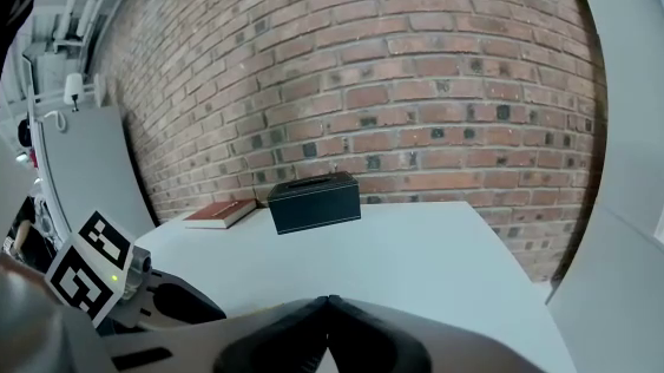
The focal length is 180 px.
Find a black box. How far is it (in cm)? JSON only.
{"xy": [324, 200], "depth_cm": 38.3}
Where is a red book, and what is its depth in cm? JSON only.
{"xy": [219, 215], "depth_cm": 51.4}
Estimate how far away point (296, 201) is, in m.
0.38
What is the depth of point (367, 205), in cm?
48.1
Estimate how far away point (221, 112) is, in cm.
51.0
